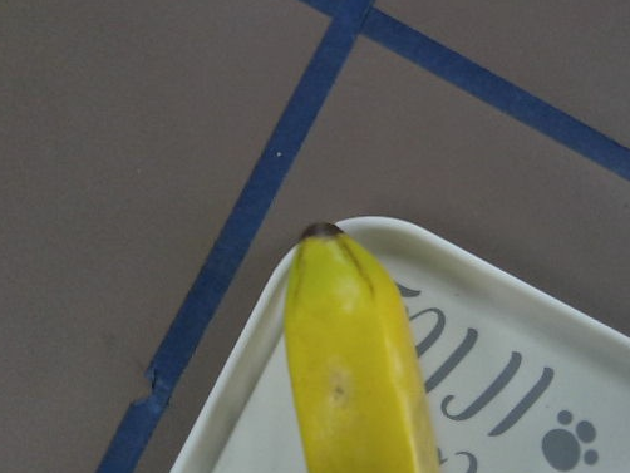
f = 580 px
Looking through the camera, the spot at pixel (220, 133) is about 19 cm away.
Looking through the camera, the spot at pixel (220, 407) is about 17 cm away.
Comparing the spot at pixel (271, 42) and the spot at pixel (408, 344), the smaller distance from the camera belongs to the spot at pixel (408, 344).
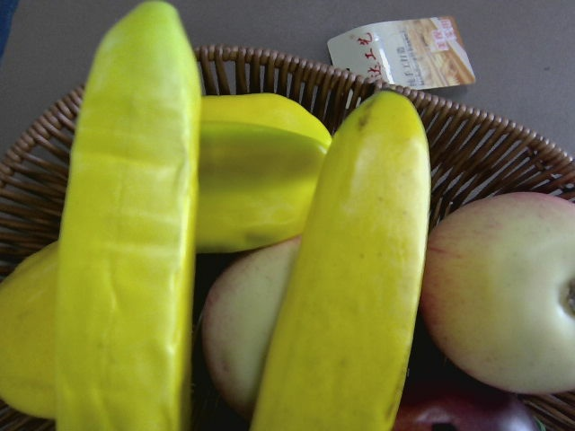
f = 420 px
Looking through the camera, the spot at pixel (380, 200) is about 10 cm away.
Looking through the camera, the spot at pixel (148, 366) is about 10 cm away.
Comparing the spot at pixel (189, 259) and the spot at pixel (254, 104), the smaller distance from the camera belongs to the spot at pixel (189, 259).
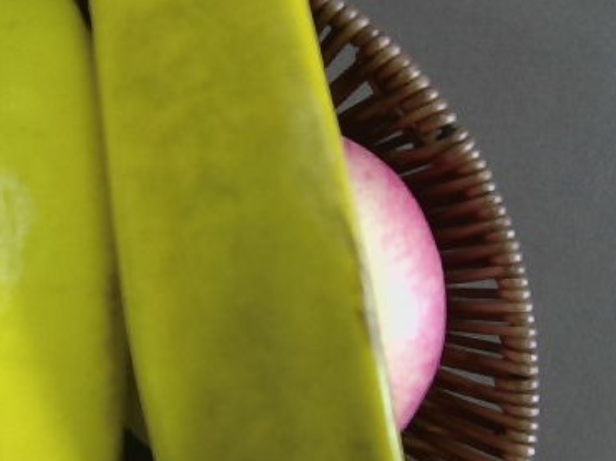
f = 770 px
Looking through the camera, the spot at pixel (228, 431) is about 10 cm away.
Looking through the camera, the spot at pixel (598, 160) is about 23 cm away.
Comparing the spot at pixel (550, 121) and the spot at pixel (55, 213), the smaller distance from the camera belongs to the spot at pixel (55, 213).
